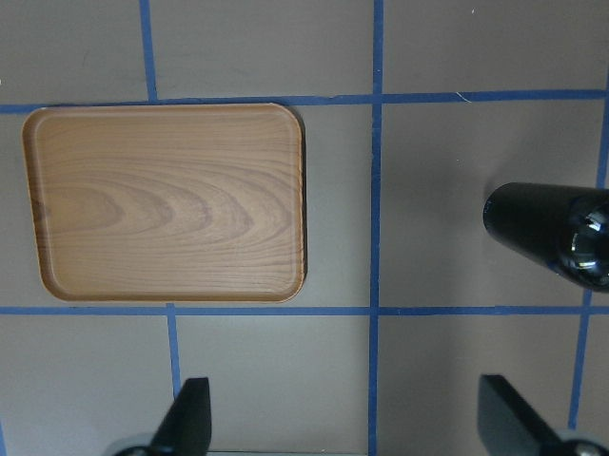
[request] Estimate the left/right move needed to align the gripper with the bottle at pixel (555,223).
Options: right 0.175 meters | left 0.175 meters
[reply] right 0.175 meters
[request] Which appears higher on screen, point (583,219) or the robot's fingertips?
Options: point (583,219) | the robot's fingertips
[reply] point (583,219)
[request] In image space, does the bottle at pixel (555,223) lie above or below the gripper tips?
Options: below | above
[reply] above
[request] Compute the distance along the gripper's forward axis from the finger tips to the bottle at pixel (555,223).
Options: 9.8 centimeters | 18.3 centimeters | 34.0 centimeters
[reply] 18.3 centimeters
